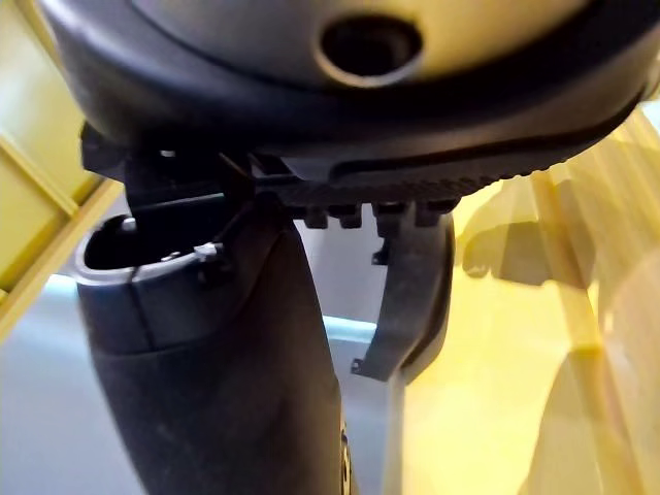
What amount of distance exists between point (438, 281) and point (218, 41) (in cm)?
14.0

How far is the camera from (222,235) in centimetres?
5.3

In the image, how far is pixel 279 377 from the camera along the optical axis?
64 millimetres

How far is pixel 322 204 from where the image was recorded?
0.278 feet

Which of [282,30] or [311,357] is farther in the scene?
[311,357]

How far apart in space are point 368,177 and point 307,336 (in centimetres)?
3.9

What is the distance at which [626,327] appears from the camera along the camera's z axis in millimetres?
131

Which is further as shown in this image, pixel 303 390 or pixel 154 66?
pixel 303 390

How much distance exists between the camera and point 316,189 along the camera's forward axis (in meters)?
0.078

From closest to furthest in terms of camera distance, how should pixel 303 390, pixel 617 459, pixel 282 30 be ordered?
pixel 282 30
pixel 303 390
pixel 617 459

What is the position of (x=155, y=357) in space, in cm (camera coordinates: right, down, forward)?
(-3.0, 1.7, 5.1)

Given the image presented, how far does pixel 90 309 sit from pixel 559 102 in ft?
0.273

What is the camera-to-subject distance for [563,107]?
0.054m

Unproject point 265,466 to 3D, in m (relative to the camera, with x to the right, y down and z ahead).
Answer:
(-0.015, 0.044, 0.065)

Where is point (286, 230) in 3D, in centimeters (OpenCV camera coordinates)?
(-1.1, -0.5, 6.9)

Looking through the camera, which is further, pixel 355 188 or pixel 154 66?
pixel 355 188

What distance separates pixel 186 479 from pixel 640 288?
0.580 feet

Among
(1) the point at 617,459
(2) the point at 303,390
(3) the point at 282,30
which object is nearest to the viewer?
(3) the point at 282,30

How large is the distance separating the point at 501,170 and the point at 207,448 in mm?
79

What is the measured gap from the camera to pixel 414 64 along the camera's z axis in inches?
1.95

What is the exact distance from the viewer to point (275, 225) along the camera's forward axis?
0.066 m

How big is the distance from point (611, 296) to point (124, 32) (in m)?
0.188

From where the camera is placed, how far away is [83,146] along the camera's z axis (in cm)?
7.1
